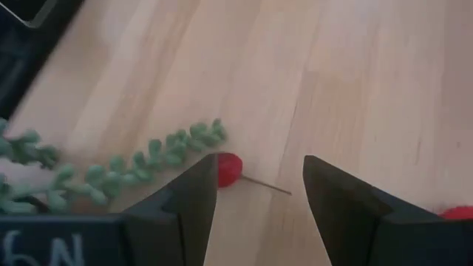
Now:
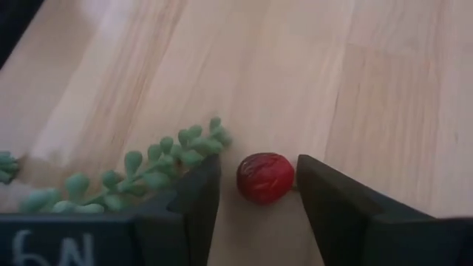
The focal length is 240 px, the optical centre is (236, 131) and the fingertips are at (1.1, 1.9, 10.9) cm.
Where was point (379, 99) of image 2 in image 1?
[324, 111]
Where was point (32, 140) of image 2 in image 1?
[66, 135]
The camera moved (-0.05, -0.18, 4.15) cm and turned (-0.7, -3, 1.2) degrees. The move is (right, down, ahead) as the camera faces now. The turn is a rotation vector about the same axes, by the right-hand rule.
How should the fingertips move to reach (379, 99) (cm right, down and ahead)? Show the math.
Same point in image 1: (324, 111)
Lens distortion: small
Without the rotation = (324, 111) rotated by (0.7, 3, -1.2) degrees = (338, 106)
Shift in x = 338 - 379 = -41 px
Pixels from centre = 338 - 236 = 102 px
Depth = (focal length * move right - pixels from centre * move ahead) / shift = (240 * (-0.05) - 102 * 4.15) / (-41) = (-12 - 423.3) / (-41) = -435.3 / (-41) = 10.6 cm
Right of the camera = (x - centre x) * depth / focal length = (379 - 236) * 10.6 / 240 = 6.3 cm
Down from the camera = (y - centre y) * depth / focal length = (99 - 131) * 10.6 / 240 = -1.4 cm
From the fingertips = (right, down, depth) - fingertips = (6.3, -1.4, 10.6) - (1.1, 1.9, 10.9) = (5.2, -3.3, -0.3) cm
Between the fingers? no
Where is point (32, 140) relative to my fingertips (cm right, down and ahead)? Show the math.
Same point in image 1: (66, 135)
Lens distortion: small
Without the rotation = (66, 135) rotated by (0.7, 3, -1.2) degrees = (84, 135)
Shift in x = 84 - 32 = 52 px
Pixels from centre = 84 - 236 = -152 px
Depth = (focal length * move right - pixels from centre * move ahead) / shift = (240 * (-0.05) - (-152) * 4.15) / 52 = (-12 - (-630.8)) / 52 = 618.8 / 52 = 11.9 cm
Right of the camera: about -10.3 cm
Down from the camera: about 0.4 cm
From the fingertips = (right, down, depth) - fingertips = (-10.3, 0.4, 11.9) - (1.1, 1.9, 10.9) = (-11.4, -1.5, 1.0) cm
Between the fingers? no
